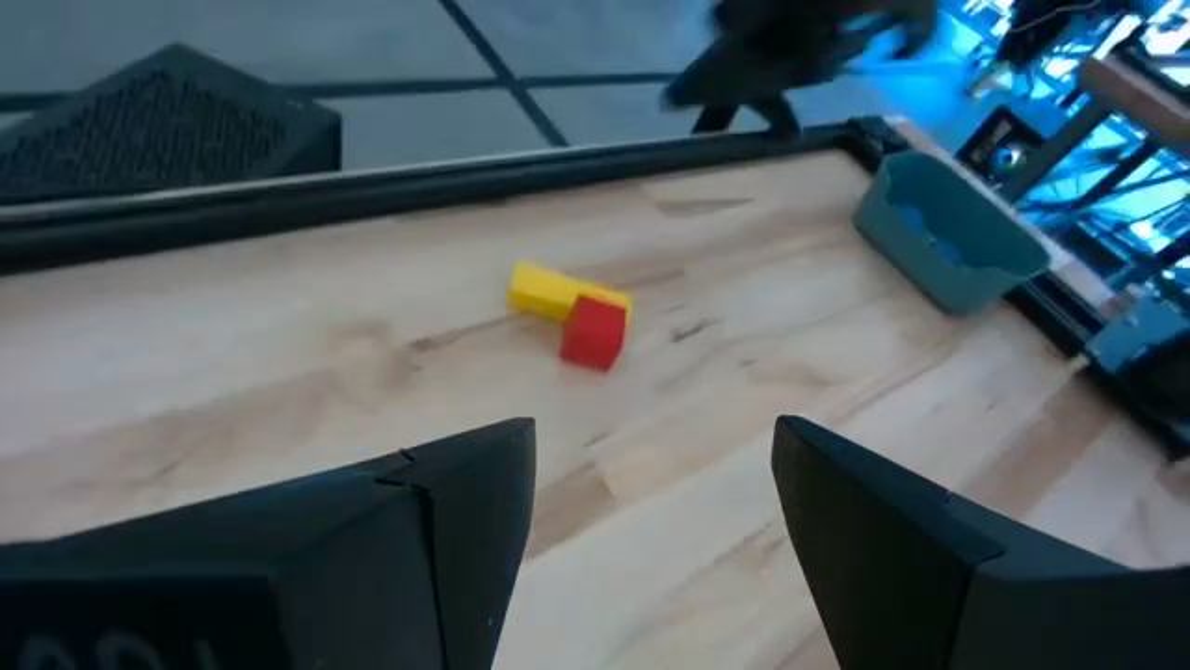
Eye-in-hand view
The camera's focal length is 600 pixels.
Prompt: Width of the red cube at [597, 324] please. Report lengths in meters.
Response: 0.033 m

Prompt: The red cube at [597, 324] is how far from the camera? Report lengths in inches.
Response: 13.3 in

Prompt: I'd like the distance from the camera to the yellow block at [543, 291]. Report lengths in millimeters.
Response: 358 mm

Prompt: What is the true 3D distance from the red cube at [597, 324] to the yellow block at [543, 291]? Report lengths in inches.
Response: 1.7 in

